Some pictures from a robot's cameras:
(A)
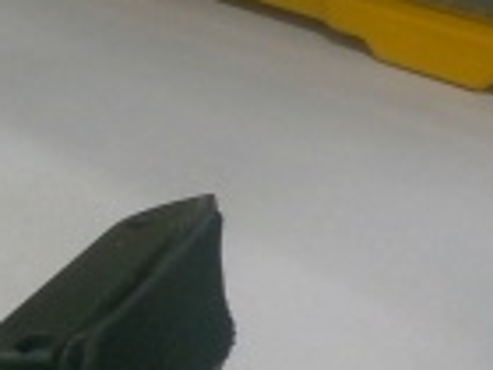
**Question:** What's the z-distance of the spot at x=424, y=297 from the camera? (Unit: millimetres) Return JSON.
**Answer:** {"value_mm": 214}

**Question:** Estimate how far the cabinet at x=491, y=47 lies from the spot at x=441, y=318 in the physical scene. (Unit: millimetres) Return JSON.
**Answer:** {"value_mm": 129}

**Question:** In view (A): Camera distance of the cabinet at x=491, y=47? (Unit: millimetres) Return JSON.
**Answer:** {"value_mm": 288}

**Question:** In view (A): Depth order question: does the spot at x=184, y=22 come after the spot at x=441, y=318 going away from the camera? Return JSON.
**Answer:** {"value": true}

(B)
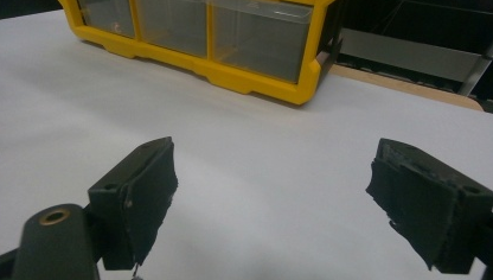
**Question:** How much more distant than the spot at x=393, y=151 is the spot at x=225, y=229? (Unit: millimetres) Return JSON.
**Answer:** {"value_mm": 88}

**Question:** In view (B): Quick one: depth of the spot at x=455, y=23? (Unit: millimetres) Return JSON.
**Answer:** {"value_mm": 1262}

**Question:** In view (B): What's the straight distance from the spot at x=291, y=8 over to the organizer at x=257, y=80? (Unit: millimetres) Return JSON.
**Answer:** {"value_mm": 82}

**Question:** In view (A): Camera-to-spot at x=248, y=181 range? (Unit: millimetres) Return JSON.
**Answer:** {"value_mm": 267}

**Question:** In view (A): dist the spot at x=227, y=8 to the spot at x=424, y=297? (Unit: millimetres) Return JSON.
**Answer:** {"value_mm": 214}

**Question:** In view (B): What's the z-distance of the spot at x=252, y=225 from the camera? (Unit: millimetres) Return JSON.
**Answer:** {"value_mm": 175}

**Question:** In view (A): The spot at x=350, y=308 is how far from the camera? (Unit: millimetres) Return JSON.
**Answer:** {"value_mm": 214}

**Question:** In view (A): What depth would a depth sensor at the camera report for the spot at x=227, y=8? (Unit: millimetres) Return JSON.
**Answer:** {"value_mm": 384}

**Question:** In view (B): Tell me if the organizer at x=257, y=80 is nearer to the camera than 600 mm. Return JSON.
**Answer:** {"value": true}

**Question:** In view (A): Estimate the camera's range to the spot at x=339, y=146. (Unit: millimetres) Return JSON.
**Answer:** {"value_mm": 280}

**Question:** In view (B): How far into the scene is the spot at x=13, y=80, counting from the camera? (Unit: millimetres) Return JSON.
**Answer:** {"value_mm": 302}

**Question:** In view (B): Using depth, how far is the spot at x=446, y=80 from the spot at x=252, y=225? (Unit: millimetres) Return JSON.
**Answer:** {"value_mm": 1666}

